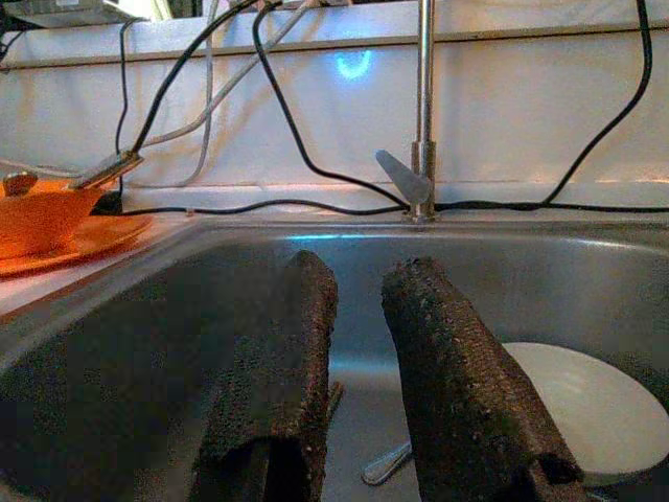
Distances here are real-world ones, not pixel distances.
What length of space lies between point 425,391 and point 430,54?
16.72 inches

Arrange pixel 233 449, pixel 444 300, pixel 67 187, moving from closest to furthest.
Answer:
pixel 233 449 → pixel 444 300 → pixel 67 187

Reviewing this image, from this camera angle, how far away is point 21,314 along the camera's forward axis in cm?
26.8

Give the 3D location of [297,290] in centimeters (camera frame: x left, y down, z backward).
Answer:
(0.7, 0.9, -8.1)

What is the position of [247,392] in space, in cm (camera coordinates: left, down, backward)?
(1.3, 2.2, -6.0)

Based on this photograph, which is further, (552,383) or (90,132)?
(90,132)

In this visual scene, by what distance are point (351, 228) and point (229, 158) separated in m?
0.204

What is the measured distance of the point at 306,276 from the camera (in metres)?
0.087

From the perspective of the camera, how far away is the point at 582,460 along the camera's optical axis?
31.7 cm

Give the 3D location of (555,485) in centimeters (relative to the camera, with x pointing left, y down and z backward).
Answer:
(-2.9, 3.2, -5.4)

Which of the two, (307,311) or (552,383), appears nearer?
(307,311)

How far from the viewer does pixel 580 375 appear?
387mm

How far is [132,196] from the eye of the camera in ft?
1.875

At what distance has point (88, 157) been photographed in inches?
22.34

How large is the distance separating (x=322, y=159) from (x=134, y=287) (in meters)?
0.282

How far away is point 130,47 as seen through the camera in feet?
1.663

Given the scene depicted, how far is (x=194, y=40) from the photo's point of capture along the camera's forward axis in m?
0.455

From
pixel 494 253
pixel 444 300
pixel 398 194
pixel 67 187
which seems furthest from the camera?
pixel 398 194

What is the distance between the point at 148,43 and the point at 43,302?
14.05 inches

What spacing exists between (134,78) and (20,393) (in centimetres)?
43.2

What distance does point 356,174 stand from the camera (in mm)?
527

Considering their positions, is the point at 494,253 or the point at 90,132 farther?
the point at 90,132

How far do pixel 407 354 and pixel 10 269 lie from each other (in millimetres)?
379
